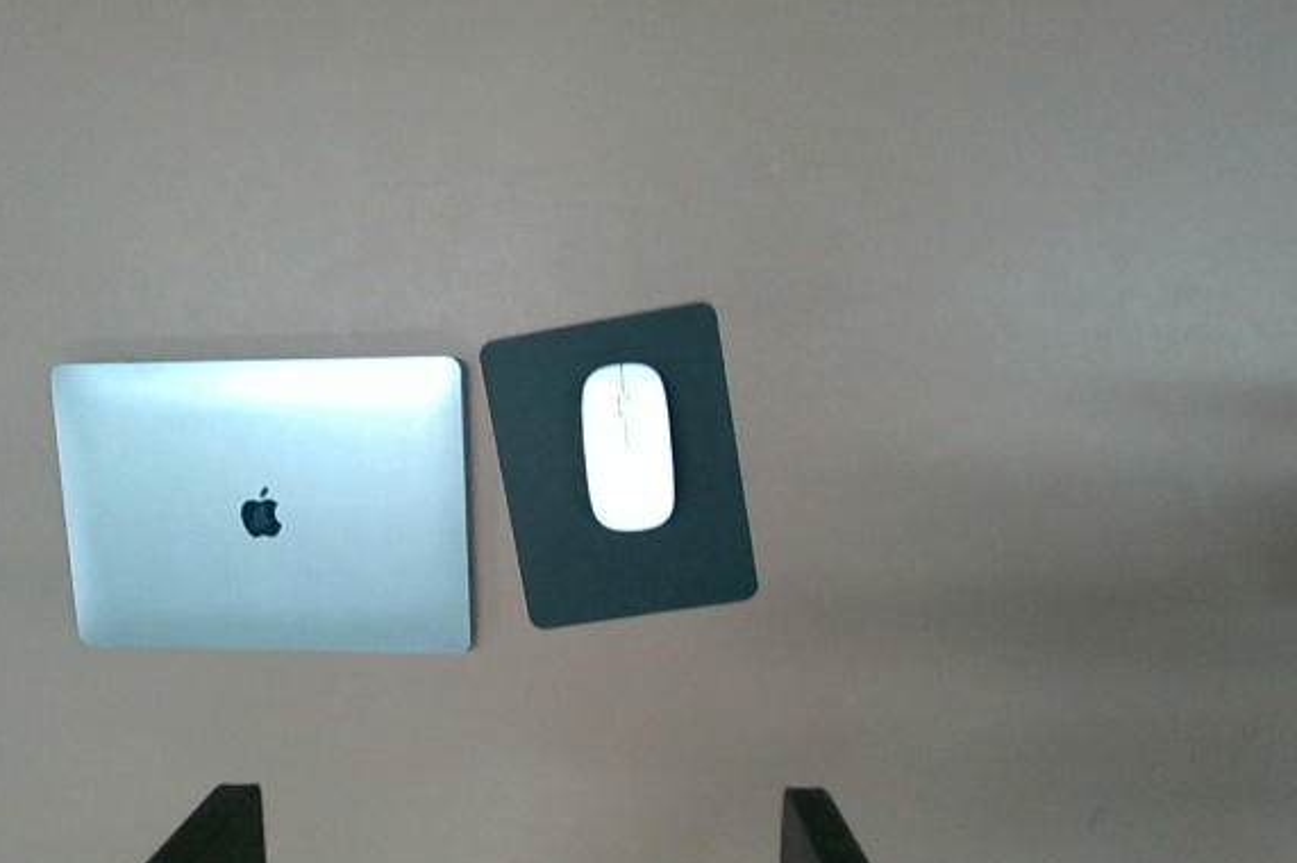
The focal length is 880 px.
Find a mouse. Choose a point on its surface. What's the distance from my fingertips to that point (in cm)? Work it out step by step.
Where the fingertips would meet: at (522, 833), depth ≈ 16.4 cm
Mouse: at (623, 398), depth ≈ 58.8 cm
Forward = object depth − fingertip depth = 58.8 − 16.4 = 42.4 cm
Right of the fingertips ≈ 4.1 cm
Down from the fingertips ≈ -13.0 cm
Straight-line distance = √(forward² + right² + down²) = √(42.4² + 4.1² + (-13.0)²) = 44.5 cm
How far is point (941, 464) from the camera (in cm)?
59.4
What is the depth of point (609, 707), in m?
0.641
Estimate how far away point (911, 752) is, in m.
0.626
